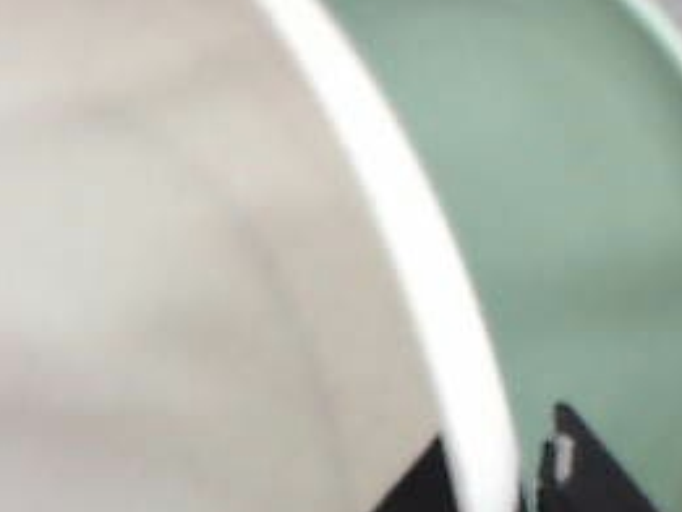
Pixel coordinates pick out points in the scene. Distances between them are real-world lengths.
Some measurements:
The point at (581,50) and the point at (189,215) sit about 13.6 cm from each other.
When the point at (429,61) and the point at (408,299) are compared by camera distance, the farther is the point at (429,61).
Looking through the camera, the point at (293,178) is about 15.6 cm away.
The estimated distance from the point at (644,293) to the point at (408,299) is 19.4 cm.
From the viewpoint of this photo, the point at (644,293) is 28.7 cm away.
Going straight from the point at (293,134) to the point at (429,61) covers 16.6 cm.
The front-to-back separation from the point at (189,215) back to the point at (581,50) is 10.2 cm.
